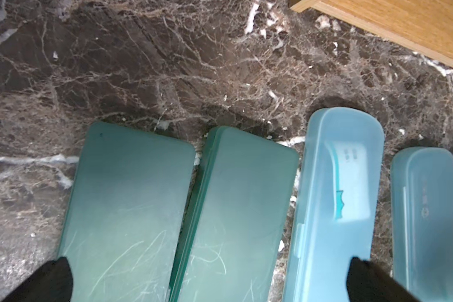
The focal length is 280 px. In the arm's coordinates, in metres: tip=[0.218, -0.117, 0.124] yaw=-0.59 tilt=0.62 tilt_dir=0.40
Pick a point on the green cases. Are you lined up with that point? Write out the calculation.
Green cases: pixel (125, 231)
Spot straight below the gripper: (165, 207)
Offset right in the picture ≈ -0.024 m
Offset up in the picture ≈ -0.010 m
Picture right, in the arm's axes = (cos(yaw), sin(yaw)) = (cos(-0.59), sin(-0.59)) = (0.831, -0.556)
Picture up, in the arm's axes = (-sin(yaw), cos(yaw)) = (0.556, 0.831)
Move = offset right * picture right + offset up * picture up = -0.024 * (0.831, -0.556) + (-0.010) * (0.556, 0.831) = (-0.026, 0.005) m
Target = tip + move = (0.218, -0.117) + (-0.026, 0.005) = (0.192, -0.112) m
Distance to move = sqrt((-0.026)^2 + 0.005^2) = 0.026 m
Lined up (within 0.02 m)? 0.026 >= 0.02, so no
